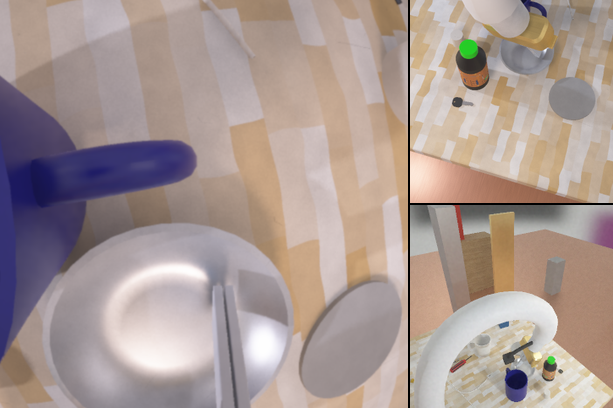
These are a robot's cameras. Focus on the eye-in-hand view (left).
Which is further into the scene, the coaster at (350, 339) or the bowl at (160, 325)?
The coaster.
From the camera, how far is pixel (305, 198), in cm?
14.6cm.
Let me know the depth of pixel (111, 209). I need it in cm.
12.3cm.
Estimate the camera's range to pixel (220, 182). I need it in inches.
5.3in.
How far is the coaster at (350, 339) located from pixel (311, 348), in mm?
31mm.
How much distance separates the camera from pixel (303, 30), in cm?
13.7cm.
